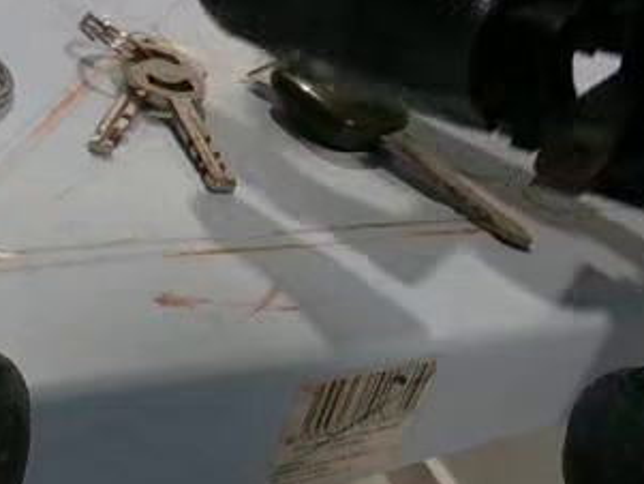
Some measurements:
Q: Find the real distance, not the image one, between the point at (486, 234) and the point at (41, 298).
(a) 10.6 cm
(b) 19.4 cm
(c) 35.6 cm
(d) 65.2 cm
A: (a) 10.6 cm
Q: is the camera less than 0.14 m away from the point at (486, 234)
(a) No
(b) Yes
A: (a) No
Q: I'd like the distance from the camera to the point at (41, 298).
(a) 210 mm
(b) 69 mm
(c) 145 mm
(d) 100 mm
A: (c) 145 mm
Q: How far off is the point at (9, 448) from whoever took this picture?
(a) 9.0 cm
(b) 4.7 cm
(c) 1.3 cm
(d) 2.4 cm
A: (a) 9.0 cm
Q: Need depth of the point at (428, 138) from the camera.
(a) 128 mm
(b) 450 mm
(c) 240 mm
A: (c) 240 mm
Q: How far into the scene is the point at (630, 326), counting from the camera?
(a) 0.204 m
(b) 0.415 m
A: (a) 0.204 m
